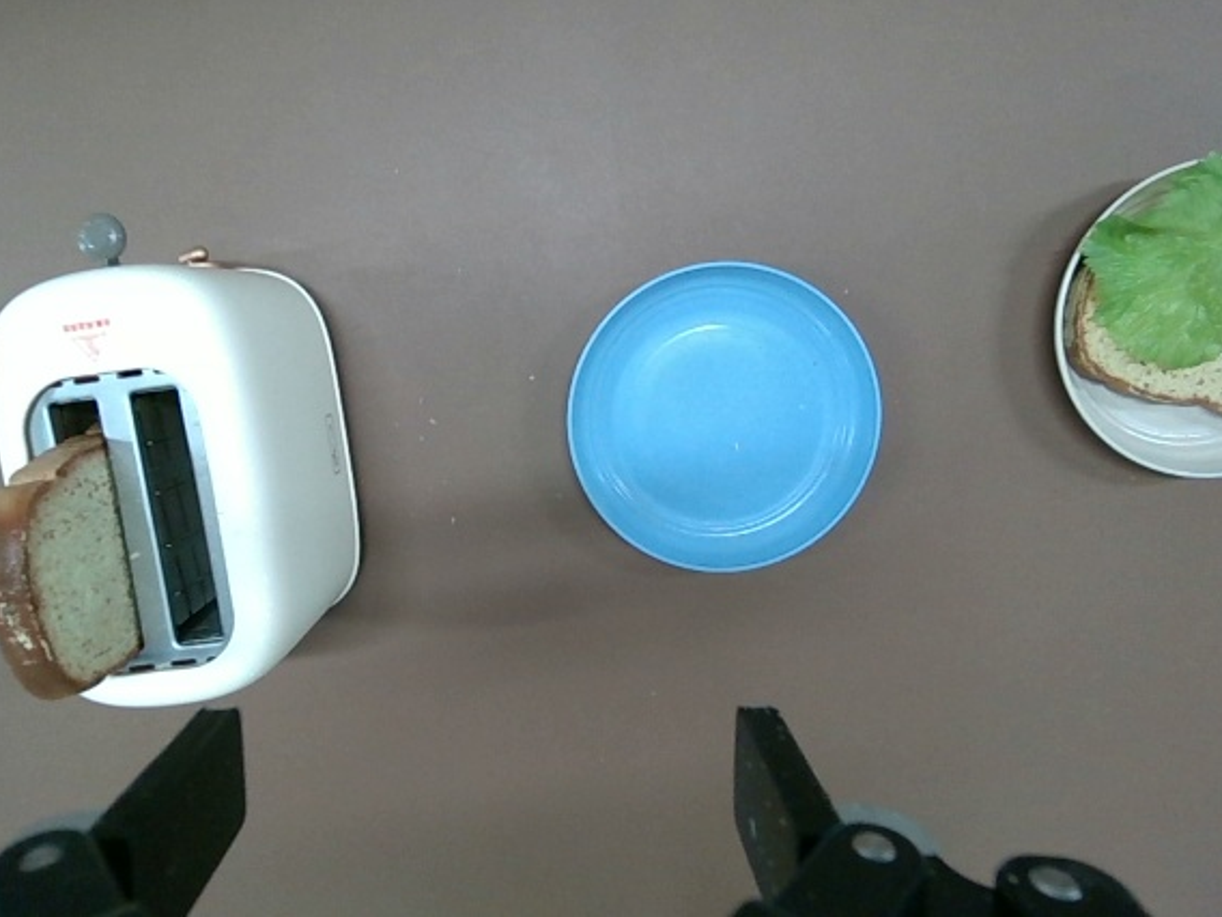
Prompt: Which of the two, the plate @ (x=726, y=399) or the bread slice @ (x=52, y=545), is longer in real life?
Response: plate

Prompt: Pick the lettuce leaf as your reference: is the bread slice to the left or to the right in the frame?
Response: left

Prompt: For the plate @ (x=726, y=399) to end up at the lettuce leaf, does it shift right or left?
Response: right

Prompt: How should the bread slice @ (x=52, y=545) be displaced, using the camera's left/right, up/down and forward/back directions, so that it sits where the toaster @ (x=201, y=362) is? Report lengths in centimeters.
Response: 4.7 right, 8.1 up and 4.3 forward

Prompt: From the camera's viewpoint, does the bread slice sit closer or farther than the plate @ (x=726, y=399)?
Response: closer

